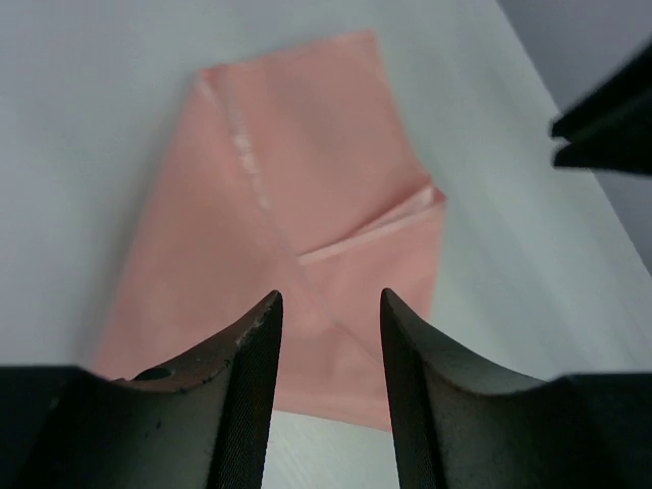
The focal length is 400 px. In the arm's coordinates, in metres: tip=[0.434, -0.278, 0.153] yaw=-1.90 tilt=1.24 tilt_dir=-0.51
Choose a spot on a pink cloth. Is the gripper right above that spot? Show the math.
Pink cloth: pixel (292, 188)
Spot straight below the gripper: (231, 332)
Error right in the picture: about 0.040 m
Error up in the picture: about 0.113 m
Picture right, in the arm's axes = (cos(yaw), sin(yaw)) = (cos(-1.90), sin(-1.90)) = (-0.323, -0.946)
Picture up, in the arm's axes = (-sin(yaw), cos(yaw)) = (0.946, -0.323)
Move = error right * picture right + error up * picture up = 0.040 * (-0.323, -0.946) + 0.113 * (0.946, -0.323) = (0.094, -0.074) m
New position = tip + move = (0.434, -0.278) + (0.094, -0.074) = (0.528, -0.352) m
Length of the move = sqrt(0.094^2 + (-0.074)^2) = 0.120 m
Lined up (within 0.02 m)? 0.120 >= 0.02, so no
